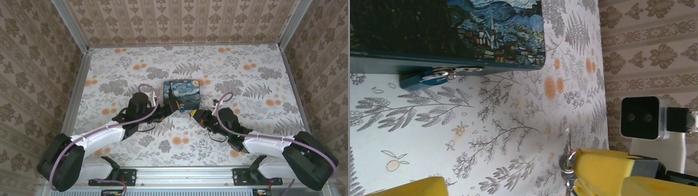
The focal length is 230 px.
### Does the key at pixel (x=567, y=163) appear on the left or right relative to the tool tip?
Right.

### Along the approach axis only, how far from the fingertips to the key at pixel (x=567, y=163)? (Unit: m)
Around 0.053 m.

